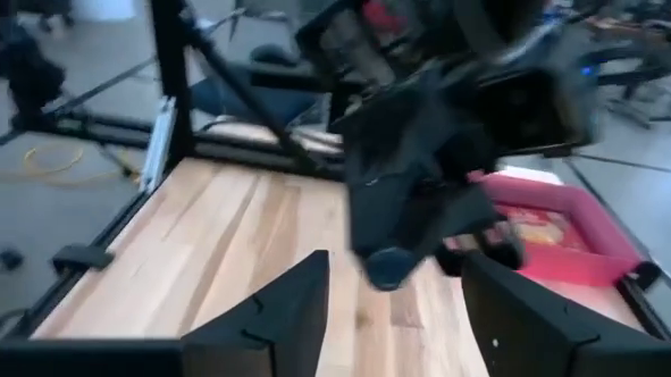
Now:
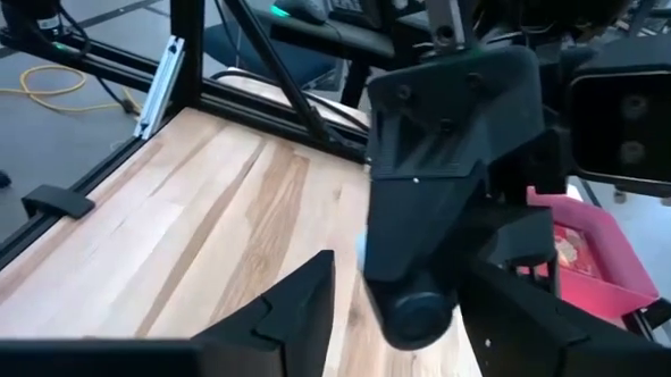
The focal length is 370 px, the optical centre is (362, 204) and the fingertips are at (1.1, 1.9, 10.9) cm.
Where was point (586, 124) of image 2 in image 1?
[493, 116]
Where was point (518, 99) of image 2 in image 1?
[427, 115]
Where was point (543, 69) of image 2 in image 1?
[446, 89]
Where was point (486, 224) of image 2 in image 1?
[433, 205]
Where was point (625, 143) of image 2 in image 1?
[522, 122]
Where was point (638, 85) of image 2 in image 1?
[515, 83]
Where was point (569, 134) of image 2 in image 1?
[482, 127]
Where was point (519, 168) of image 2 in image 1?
[454, 160]
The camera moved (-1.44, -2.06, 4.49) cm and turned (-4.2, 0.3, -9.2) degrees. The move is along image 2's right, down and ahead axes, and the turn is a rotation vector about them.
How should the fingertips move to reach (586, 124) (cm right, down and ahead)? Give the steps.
In image 1: (493, 116)
Lens distortion: small
Without the rotation = (493, 116) rotated by (4.2, -0.3, 9.2) degrees = (508, 110)
Shift in x = 508 - 586 = -78 px
Pixels from centre = 508 - 362 = 146 px
Depth = (focal length * move right - pixels from centre * move ahead) / shift = (370 * (-1.44) - 146 * 4.49) / (-78) = (-532.8 - 655.54) / (-78) = -1188.34 / (-78) = 15.2 cm
Right of the camera: about 9.3 cm
Down from the camera: about -3.4 cm
From the fingertips = (right, down, depth) - fingertips = (9.3, -3.4, 15.2) - (1.1, 1.9, 10.9) = (8.2, -5.3, 4.3) cm
Between the fingers? no
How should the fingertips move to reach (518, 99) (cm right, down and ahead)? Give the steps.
In image 1: (427, 115)
Lens distortion: small
Without the rotation = (427, 115) rotated by (4.2, -0.3, 9.2) degrees = (442, 98)
Shift in x = 442 - 518 = -76 px
Pixels from centre = 442 - 362 = 80 px
Depth = (focal length * move right - pixels from centre * move ahead) / shift = (370 * (-1.44) - 80 * 4.49) / (-76) = (-532.8 - 359.2) / (-76) = -892 / (-76) = 11.7 cm
Right of the camera = (x - centre x) * depth / focal length = (518 - 362) * 11.7 / 370 = 4.9 cm
Down from the camera = (y - centre y) * depth / focal length = (99 - 204) * 11.7 / 370 = -3.3 cm
From the fingertips = (right, down, depth) - fingertips = (4.9, -3.3, 11.7) - (1.1, 1.9, 10.9) = (3.8, -5.2, 0.8) cm
Between the fingers? no
